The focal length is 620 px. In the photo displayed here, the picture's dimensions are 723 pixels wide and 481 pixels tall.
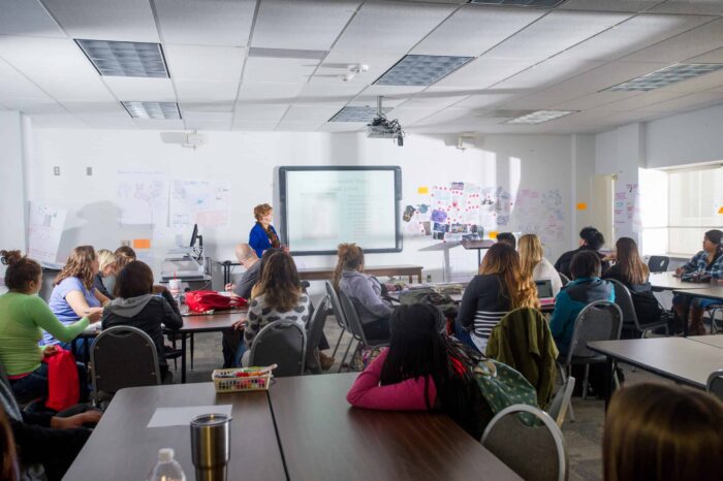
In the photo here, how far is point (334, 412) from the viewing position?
2.05 metres

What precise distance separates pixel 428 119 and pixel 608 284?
12.7 feet

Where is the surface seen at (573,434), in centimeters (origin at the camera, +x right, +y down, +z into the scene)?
(129, 118, 376)

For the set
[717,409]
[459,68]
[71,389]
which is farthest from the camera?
[459,68]

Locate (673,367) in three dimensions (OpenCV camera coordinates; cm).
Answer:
(133, 54, 262)

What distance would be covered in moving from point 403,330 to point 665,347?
168 cm

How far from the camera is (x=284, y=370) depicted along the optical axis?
3.49m

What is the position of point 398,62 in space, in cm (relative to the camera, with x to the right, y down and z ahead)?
(29, -139, 482)

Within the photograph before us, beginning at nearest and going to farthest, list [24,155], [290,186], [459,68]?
[459,68], [24,155], [290,186]

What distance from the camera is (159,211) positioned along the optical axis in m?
7.81

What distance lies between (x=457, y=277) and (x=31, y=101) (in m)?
5.65

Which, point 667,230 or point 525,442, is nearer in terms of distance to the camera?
point 525,442

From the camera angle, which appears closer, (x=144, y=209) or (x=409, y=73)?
(x=409, y=73)

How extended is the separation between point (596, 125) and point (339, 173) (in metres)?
3.51

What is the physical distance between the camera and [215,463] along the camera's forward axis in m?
1.43

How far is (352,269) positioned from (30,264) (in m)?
2.20

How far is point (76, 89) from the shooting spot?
18.3 feet

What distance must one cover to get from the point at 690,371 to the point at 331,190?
20.1 feet

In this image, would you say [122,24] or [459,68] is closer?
[122,24]

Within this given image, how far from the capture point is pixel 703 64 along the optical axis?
17.0ft

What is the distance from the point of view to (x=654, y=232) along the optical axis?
812 centimetres

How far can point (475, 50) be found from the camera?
4.53m

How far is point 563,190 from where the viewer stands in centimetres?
906
